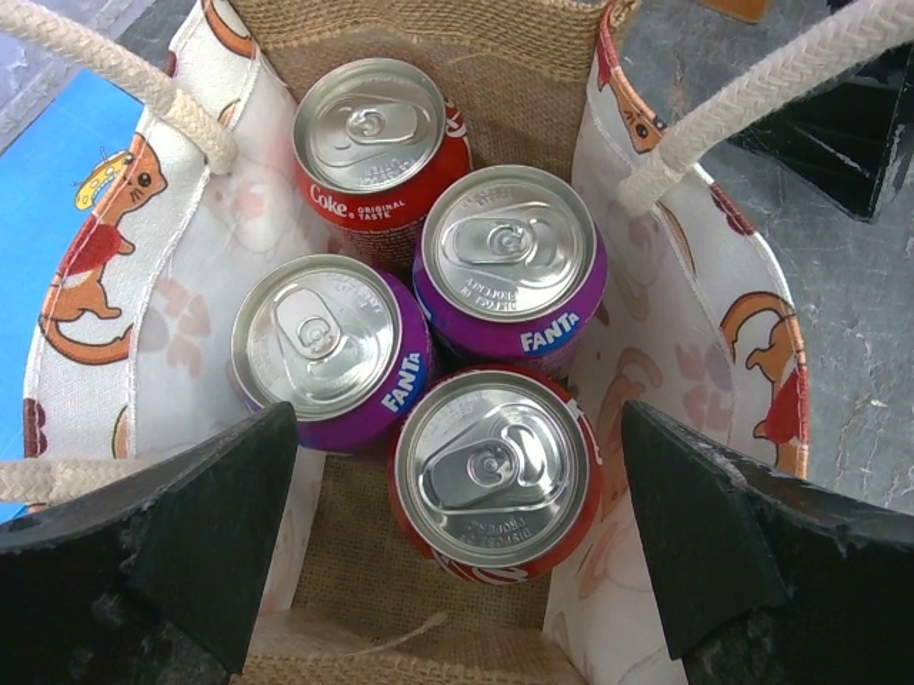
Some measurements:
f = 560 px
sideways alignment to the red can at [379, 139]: 0.026 meters left
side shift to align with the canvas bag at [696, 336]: 0.071 meters right
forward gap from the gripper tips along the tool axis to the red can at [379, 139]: 0.092 meters
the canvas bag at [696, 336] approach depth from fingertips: 0.025 meters
